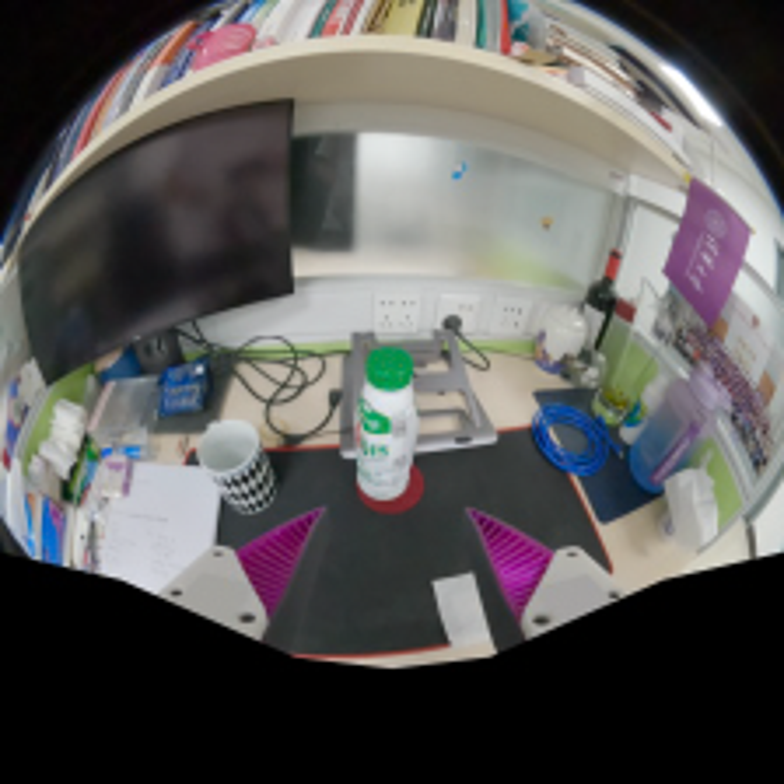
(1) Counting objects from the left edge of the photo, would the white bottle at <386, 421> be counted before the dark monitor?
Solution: no
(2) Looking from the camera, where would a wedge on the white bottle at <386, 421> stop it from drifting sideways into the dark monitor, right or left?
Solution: left
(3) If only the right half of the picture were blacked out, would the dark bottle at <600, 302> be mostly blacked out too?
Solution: yes
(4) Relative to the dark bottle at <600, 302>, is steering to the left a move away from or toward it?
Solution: away from
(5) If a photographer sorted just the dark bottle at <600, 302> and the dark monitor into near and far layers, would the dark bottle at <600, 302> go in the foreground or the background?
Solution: the background
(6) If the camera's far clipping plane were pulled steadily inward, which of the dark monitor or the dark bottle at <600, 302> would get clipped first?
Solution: the dark bottle
